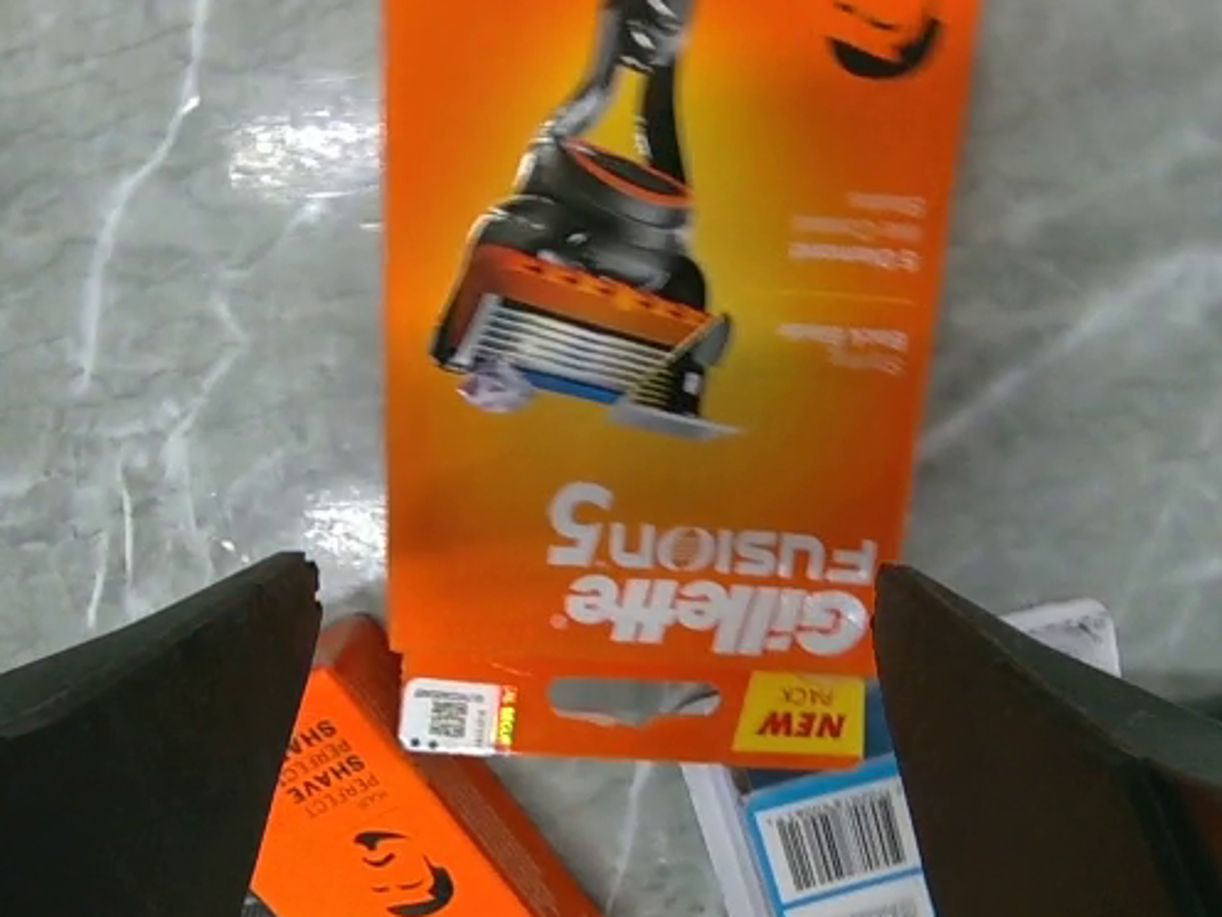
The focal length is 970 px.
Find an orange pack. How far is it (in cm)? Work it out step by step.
Pixel: (676, 85)
Edge pixels: (388, 317), (932, 317)
Size in the image = 932 − 388 = 544 px
True size ≈ 9.8 cm
Distance = focal length × true size / size in the image = 970 × 9.8 / 544 = 17.5 cm
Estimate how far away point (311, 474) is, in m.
0.21
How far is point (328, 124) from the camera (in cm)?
18.7
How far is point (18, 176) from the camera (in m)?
0.19
